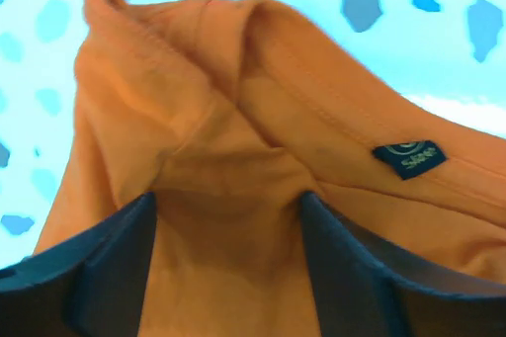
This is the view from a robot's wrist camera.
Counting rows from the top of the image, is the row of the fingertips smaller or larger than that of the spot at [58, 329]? smaller
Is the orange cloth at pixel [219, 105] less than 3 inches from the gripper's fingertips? yes
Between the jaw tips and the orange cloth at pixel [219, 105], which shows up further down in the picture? the jaw tips
